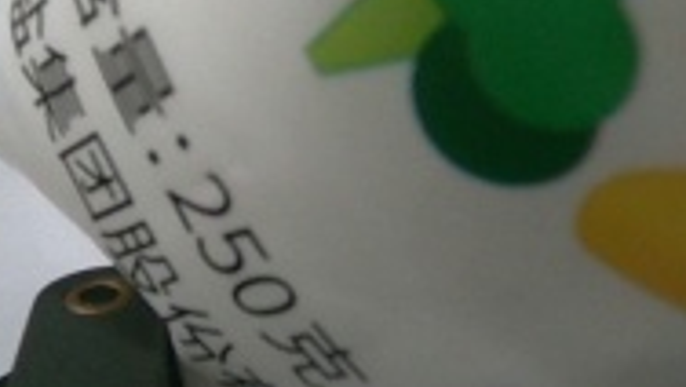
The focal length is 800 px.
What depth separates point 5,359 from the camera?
0.151 metres

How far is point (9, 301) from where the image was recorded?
16.0 cm

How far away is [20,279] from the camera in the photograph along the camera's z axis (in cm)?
16.3

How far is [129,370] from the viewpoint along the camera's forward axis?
0.075m
